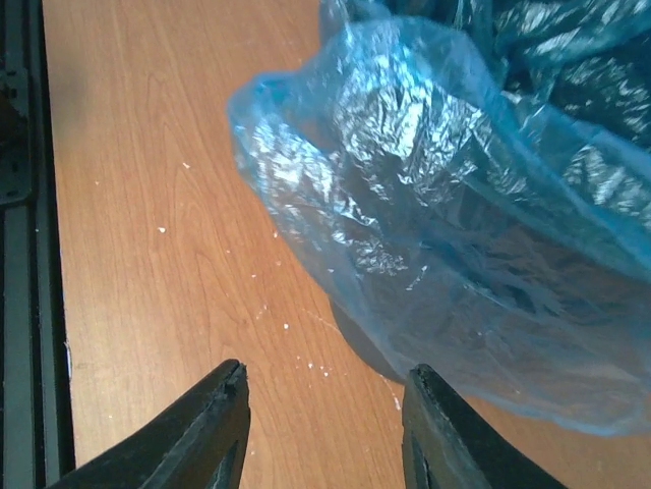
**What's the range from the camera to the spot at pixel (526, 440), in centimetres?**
33 centimetres

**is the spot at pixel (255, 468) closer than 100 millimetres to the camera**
no

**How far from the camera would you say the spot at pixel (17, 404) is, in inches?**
13 inches

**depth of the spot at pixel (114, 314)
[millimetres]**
359 millimetres

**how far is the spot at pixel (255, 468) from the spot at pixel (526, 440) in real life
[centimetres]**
23 centimetres

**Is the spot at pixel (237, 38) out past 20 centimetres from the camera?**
yes

